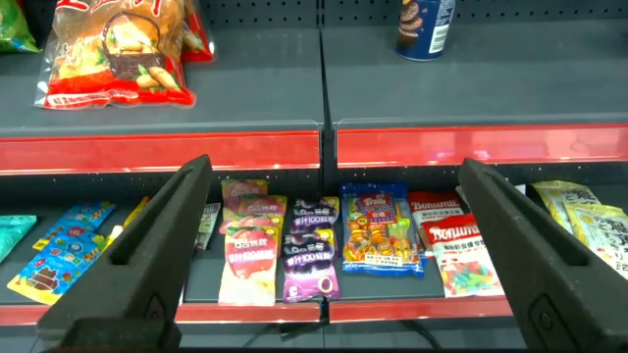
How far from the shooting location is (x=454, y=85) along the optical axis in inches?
14.60

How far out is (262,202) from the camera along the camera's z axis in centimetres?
75.4

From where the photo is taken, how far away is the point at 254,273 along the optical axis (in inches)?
24.88

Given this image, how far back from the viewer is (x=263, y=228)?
68.2cm

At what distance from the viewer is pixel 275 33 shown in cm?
51.1

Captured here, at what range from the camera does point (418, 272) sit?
2.015 ft

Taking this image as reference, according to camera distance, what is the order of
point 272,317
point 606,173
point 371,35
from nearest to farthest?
point 371,35
point 272,317
point 606,173

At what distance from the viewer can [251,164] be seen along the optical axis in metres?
0.329

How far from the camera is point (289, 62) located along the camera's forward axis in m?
0.435

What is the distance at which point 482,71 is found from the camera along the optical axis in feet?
1.312

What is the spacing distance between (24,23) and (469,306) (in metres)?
0.885

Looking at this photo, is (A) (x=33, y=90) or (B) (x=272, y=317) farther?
(B) (x=272, y=317)

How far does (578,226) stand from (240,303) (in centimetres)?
72.0

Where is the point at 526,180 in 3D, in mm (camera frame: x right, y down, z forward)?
(530, -11, 788)

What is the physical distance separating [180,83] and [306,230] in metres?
0.420

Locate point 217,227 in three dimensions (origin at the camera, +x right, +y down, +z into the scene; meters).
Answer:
(-0.218, 0.100, 0.747)

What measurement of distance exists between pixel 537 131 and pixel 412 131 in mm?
123

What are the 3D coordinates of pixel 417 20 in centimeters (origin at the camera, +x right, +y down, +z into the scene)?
(13.2, -20.5, 39.6)

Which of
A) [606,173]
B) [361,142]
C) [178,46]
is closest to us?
[361,142]

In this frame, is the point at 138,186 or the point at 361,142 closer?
the point at 361,142

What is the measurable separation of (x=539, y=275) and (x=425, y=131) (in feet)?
0.809

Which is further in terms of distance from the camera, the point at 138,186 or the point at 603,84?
the point at 138,186
